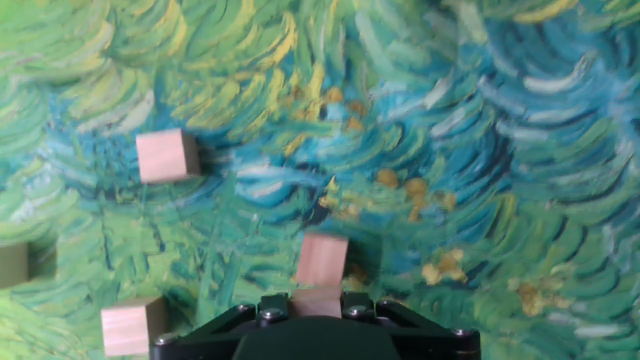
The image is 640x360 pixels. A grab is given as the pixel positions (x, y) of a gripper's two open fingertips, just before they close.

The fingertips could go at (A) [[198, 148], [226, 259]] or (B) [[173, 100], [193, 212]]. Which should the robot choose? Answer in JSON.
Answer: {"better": "B", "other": "finger_hits_object"}

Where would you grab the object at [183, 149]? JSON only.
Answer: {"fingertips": [[136, 162], [212, 152]]}

